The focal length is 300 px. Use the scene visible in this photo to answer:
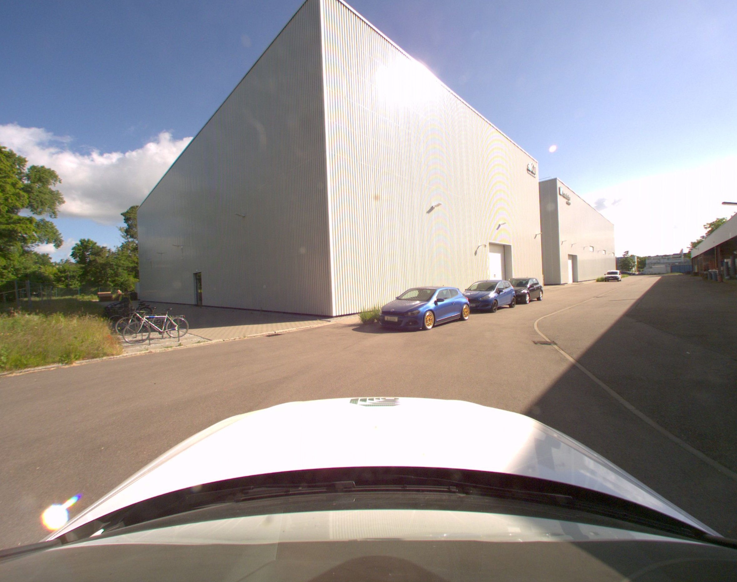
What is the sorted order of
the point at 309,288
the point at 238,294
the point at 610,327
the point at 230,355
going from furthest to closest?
1. the point at 238,294
2. the point at 309,288
3. the point at 610,327
4. the point at 230,355

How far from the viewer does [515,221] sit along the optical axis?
1129 inches

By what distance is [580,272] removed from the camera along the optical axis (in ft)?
159

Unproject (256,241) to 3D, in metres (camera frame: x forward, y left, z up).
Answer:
(17.94, 6.62, 2.93)

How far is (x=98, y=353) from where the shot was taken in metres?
7.47

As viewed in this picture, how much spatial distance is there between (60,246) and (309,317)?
2296 inches

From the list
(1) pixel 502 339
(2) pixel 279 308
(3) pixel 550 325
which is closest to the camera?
(1) pixel 502 339

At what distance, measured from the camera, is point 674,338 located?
21.6ft

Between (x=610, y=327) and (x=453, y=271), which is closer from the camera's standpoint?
(x=610, y=327)

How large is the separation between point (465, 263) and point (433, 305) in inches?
494

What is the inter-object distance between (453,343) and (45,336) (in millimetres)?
10004

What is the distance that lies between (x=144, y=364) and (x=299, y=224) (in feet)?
31.4

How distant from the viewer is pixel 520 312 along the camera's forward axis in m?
13.7

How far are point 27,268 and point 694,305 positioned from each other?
6920 centimetres

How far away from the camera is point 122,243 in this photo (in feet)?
244

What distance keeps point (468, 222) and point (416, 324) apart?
1517cm

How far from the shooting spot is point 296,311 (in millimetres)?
15277

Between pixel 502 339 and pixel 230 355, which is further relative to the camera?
pixel 502 339

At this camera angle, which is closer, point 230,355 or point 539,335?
point 230,355

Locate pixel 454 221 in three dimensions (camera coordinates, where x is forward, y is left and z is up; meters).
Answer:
(20.67, -5.91, 4.75)

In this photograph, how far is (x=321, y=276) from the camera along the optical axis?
13.6 m

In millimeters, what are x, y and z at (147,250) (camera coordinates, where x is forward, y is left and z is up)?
(41732, 30421, 5576)

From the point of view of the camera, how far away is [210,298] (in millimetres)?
24222
